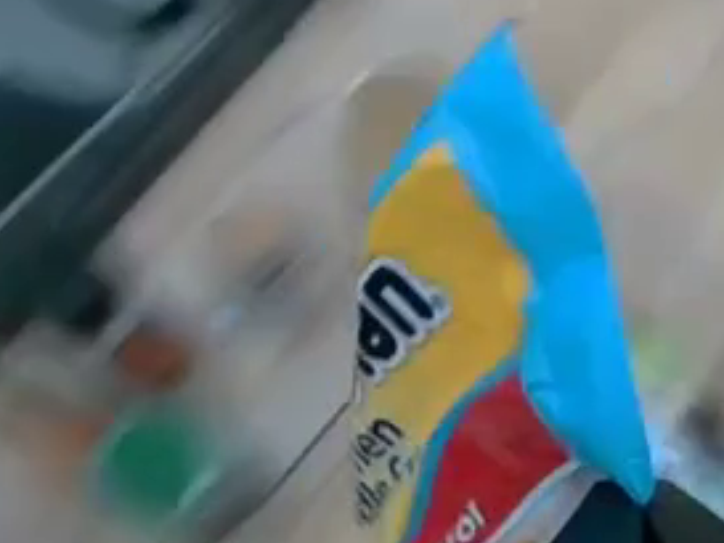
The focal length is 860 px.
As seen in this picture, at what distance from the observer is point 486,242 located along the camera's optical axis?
11.1cm

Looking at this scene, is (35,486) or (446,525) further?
(35,486)

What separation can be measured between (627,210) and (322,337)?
0.174 m

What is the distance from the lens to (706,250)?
1.427 ft

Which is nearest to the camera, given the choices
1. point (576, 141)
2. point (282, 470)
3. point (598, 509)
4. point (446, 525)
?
point (598, 509)

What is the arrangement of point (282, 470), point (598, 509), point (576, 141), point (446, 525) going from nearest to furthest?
point (598, 509)
point (446, 525)
point (282, 470)
point (576, 141)

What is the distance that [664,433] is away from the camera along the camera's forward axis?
397 mm

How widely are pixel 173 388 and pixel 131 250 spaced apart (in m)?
0.079

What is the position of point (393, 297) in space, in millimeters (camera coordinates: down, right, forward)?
(4, 5, 123)

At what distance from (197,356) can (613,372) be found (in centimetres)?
37.2

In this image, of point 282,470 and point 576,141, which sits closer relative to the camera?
point 282,470

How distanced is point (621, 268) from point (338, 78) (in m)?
0.191

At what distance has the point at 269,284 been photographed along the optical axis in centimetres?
46.1

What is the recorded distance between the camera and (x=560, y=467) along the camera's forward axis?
0.099 metres

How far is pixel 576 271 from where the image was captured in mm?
101

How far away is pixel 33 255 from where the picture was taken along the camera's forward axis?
471mm

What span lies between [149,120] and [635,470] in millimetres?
432

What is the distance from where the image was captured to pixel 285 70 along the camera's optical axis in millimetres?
509

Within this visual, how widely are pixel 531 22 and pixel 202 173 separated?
0.664 feet

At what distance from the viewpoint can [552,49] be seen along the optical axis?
1.619 ft

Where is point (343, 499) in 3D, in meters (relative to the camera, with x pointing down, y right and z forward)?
(0.109, -0.008, 0.413)

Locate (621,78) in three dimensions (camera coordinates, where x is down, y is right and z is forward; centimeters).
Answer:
(-11.0, 14.7, 48.1)

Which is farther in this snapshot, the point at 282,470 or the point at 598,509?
the point at 282,470
